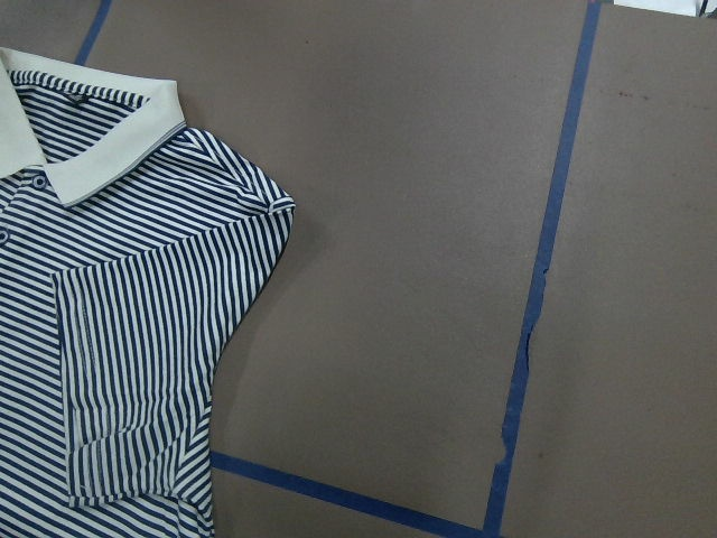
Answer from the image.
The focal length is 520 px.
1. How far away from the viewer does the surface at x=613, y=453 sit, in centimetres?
approximately 32.1 cm
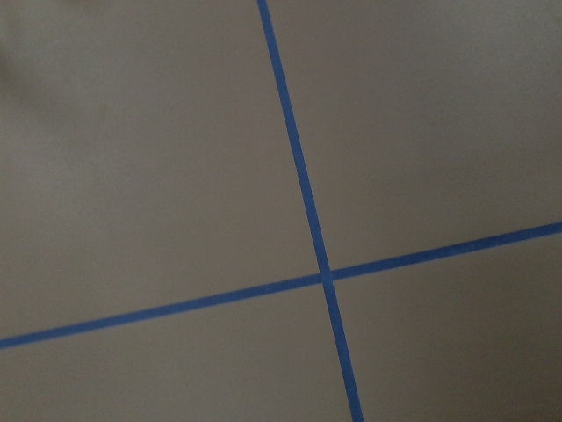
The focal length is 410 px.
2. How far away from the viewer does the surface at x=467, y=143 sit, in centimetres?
approximately 39.4 cm
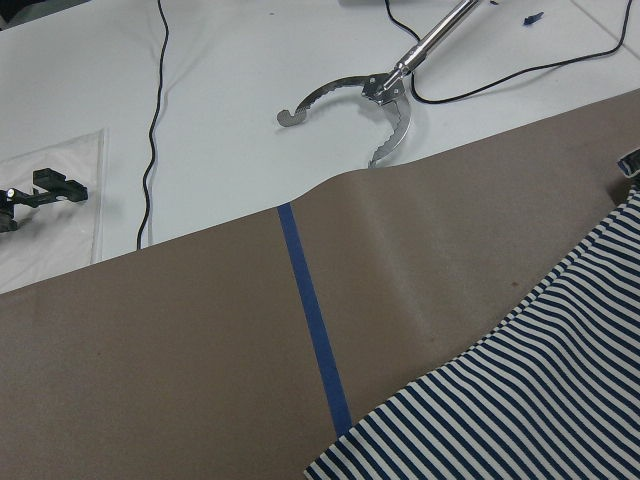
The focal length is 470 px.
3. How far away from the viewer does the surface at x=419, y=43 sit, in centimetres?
approximately 54.0 cm
